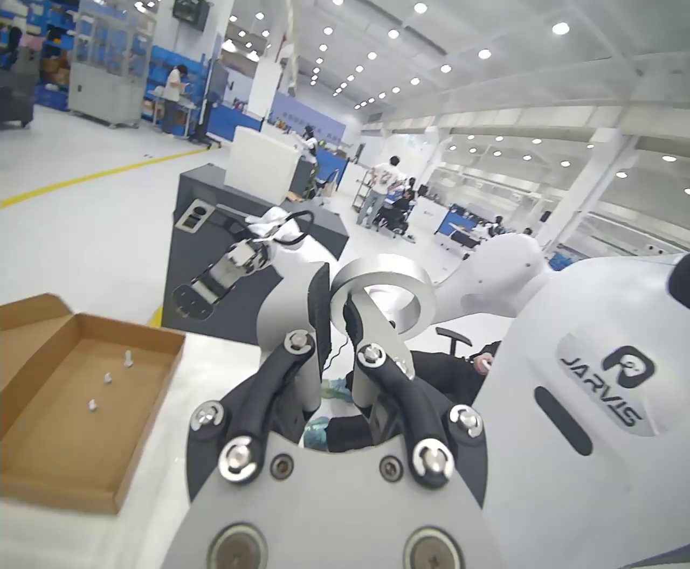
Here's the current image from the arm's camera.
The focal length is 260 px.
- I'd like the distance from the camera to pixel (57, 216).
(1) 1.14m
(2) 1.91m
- (2) 1.91m
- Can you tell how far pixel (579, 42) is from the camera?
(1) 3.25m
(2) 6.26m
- (1) 3.25m
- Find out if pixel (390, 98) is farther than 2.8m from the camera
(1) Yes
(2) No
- (1) Yes
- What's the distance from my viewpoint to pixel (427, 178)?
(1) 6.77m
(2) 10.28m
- (1) 6.77m
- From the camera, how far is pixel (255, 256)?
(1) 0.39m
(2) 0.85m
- (1) 0.39m
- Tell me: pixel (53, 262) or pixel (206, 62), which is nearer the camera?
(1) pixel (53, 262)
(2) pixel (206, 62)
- (1) pixel (53, 262)
